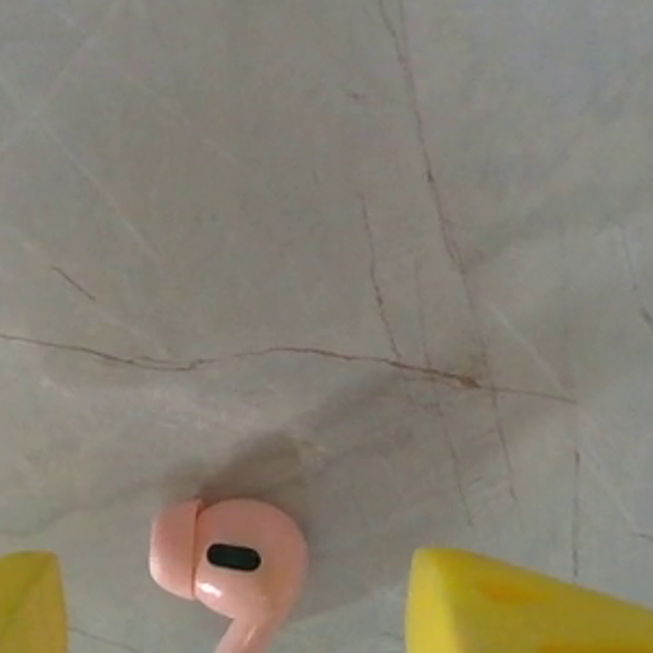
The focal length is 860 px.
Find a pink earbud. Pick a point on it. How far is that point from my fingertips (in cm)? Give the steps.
Where the fingertips would meet: pixel (232, 595), depth ≈ 9.3 cm
Pink earbud: pixel (231, 553), depth ≈ 11.6 cm
Ahead = object depth - fingertip depth = 11.6 - 9.3 = 2.3 cm
Right of the fingertips ≈ 0.0 cm
Down from the fingertips ≈ 0.3 cm
Straight-line distance = √(ahead² + right² + down²) = √(2.3² + 0.0² + 0.3²) = 2.3 cm
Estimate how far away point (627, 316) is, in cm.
10.7
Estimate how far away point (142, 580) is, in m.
0.13
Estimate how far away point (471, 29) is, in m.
0.09
